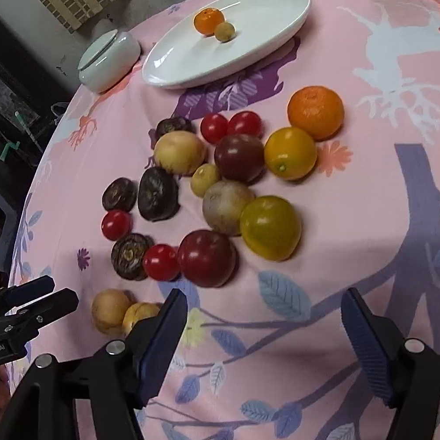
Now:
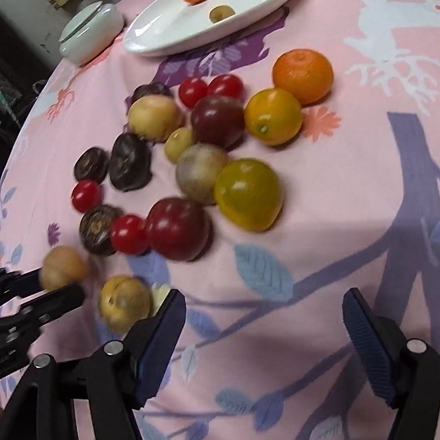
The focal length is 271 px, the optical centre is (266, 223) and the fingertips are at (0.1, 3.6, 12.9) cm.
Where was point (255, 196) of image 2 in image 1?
[276, 231]
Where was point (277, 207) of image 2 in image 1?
[296, 238]
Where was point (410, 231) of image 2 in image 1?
[415, 256]
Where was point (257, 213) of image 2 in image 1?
[279, 246]
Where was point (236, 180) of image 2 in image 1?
[258, 216]
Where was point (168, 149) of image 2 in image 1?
[194, 184]
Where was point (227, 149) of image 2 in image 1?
[249, 183]
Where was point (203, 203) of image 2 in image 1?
[230, 235]
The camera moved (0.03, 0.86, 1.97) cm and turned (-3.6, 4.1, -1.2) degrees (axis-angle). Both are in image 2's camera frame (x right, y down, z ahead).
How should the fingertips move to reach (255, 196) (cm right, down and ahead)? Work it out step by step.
Same point in image 1: (276, 231)
Lens distortion: small
Without the rotation = (276, 231) rotated by (3.6, -4.1, 1.2) degrees = (257, 214)
Disparity in y = 214 - 196 = 18 px
Pixels from centre = 214 - 223 = -9 px
Depth = (focal length × move down - pixels from centre × move ahead) / disparity = (271 × 0.86 - (-9) × 1.97) / 18 = (233.06 - (-17.73)) / 18 = 250.79 / 18 = 13.9 cm
Right of the camera = (x - centre x) × depth / focal length = (255 - 266) × 13.9 / 271 = -0.6 cm
Down from the camera = (y - centre y) × depth / focal length = (196 - 223) × 13.9 / 271 = -1.4 cm
Offset = (right, down, depth) - fingertips = (-0.6, -1.4, 13.9) - (0.1, 3.6, 12.9) = (-0.7, -5.0, 1.0) cm
If I closed now, would that point be between the fingertips? no
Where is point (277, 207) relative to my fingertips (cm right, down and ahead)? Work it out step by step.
Same point in image 1: (296, 238)
Lens distortion: too large to triangulate
Depth by eye ≈ 15.2 cm
Right of the camera = (x - centre x) × depth / focal length = (277 - 266) × 15.2 / 271 = 0.6 cm
Down from the camera = (y - centre y) × depth / focal length = (207 - 223) × 15.2 / 271 = -0.9 cm
Offset = (right, down, depth) - fingertips = (0.6, -0.9, 15.2) - (0.1, 3.6, 12.9) = (0.5, -4.5, 2.3) cm
If I closed now, would that point be between the fingertips? no
